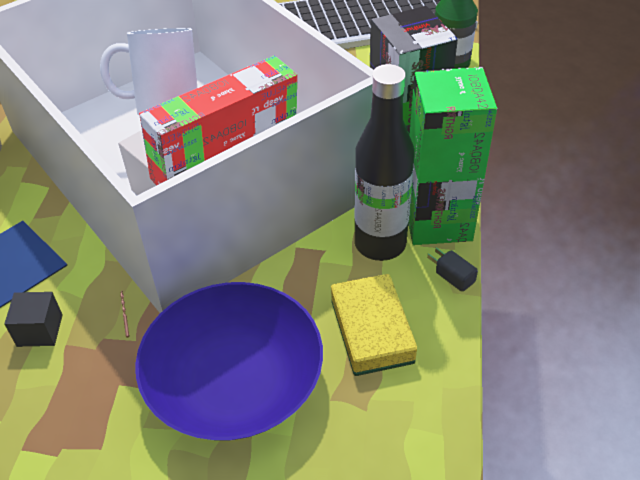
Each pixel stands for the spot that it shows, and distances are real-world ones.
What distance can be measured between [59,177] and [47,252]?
0.095 m

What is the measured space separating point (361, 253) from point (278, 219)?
10.4cm

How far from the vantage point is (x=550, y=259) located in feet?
5.808

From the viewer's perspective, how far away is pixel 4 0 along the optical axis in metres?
1.266

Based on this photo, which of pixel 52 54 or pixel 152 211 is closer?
pixel 152 211

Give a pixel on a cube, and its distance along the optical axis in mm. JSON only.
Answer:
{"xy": [33, 319], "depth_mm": 780}

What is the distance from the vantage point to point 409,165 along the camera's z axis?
0.782m

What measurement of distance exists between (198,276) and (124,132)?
1.005 feet

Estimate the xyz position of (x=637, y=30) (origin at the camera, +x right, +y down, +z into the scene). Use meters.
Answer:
(0.967, -0.638, 2.374)

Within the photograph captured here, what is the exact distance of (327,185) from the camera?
0.870 metres

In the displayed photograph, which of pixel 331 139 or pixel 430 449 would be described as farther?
pixel 331 139

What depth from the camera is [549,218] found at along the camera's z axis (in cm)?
185.6

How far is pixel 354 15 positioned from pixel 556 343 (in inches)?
32.72

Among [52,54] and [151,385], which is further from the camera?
[52,54]

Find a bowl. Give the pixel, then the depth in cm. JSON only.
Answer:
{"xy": [229, 361], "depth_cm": 78.4}

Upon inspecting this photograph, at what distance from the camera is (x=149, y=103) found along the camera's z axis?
91.6cm

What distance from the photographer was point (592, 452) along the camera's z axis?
145.2 cm

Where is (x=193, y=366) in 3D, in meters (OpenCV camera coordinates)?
(-0.127, 0.127, 0.780)

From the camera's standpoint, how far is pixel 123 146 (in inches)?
35.17
